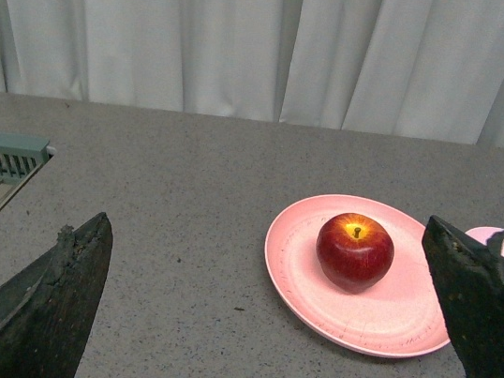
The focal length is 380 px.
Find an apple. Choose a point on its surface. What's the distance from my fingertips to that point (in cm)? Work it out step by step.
Where the fingertips would meet: pixel (268, 226), depth ~ 10.2 cm
Apple: pixel (354, 246), depth ~ 38.9 cm
Ahead = object depth - fingertip depth = 38.9 - 10.2 = 28.7 cm
Right of the fingertips ~ 11.9 cm
Down from the fingertips ~ 7.3 cm
Distance = sqrt(ahead**2 + right**2 + down**2) = sqrt(28.7**2 + 11.9**2 + 7.3**2) = 31.9 cm
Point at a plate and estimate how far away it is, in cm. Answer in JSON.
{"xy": [392, 321], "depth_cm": 39.5}
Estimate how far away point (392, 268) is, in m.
0.452
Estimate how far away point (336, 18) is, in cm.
64.1
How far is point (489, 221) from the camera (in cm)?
54.5
